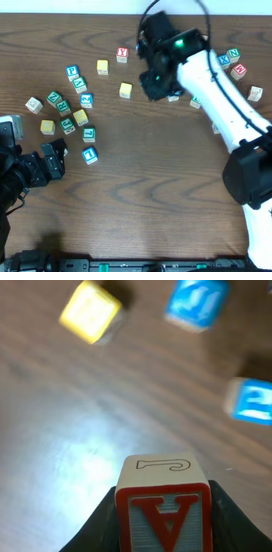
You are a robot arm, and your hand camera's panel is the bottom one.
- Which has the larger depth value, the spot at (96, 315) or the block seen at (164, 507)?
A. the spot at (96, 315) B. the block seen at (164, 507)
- A
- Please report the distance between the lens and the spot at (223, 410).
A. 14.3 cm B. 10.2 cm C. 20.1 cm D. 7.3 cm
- C
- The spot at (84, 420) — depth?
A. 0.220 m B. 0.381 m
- A
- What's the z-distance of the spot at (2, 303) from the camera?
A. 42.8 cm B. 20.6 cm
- B
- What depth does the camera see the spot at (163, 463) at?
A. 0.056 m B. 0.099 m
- B
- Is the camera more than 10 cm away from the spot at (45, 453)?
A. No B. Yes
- B
